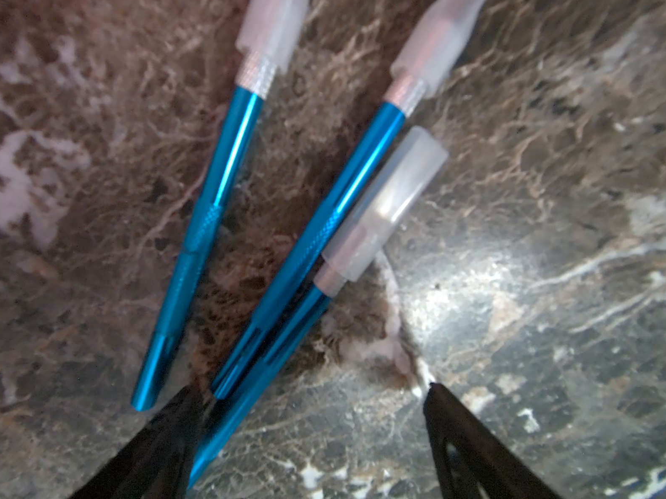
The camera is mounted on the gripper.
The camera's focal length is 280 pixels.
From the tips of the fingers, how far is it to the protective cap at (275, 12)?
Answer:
103 mm
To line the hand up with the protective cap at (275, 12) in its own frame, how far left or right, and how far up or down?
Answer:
left by 8 mm and up by 102 mm
